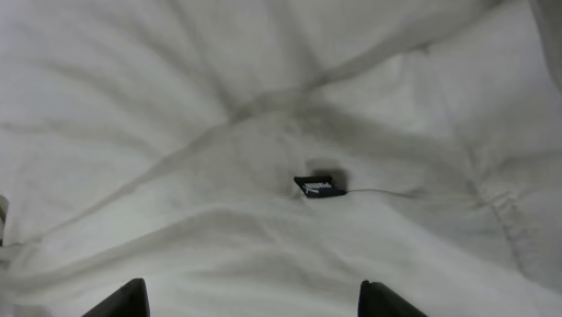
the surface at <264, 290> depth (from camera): 7.0 inches
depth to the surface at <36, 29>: 8.4 inches
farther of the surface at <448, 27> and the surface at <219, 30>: the surface at <219, 30>
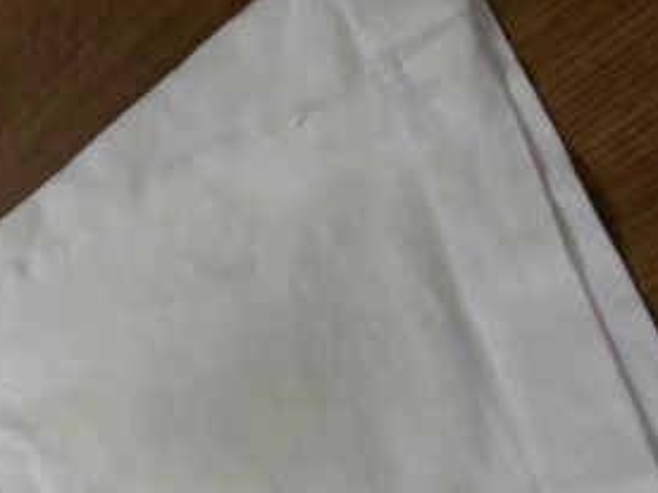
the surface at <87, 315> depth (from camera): 9.3 inches
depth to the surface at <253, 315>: 8.2 inches
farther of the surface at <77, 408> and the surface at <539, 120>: the surface at <77, 408>
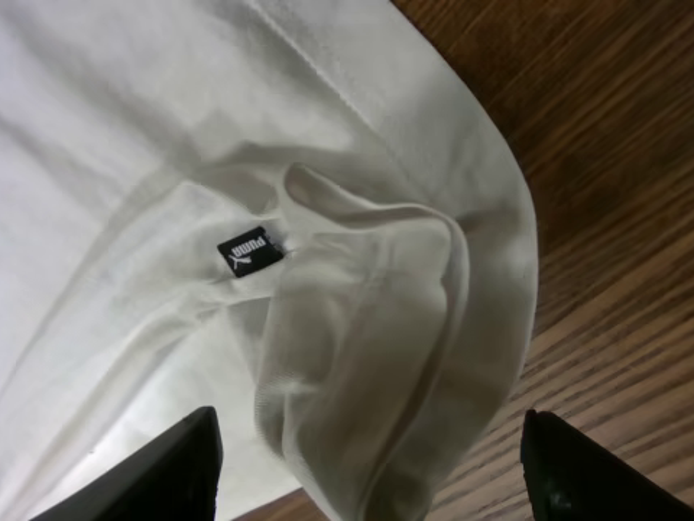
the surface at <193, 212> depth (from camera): 6.3 inches
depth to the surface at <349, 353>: 5.7 inches
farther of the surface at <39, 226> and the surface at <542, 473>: the surface at <39, 226>
